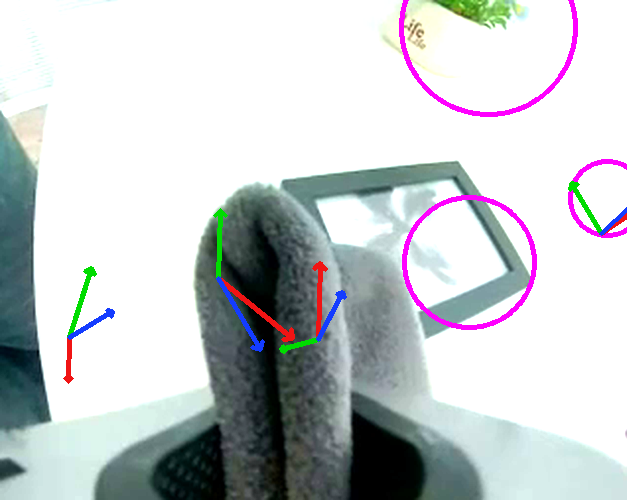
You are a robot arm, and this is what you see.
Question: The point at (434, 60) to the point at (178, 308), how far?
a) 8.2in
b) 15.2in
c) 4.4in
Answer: b

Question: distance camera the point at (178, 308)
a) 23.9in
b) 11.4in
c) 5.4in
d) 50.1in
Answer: c

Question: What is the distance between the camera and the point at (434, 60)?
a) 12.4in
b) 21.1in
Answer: a

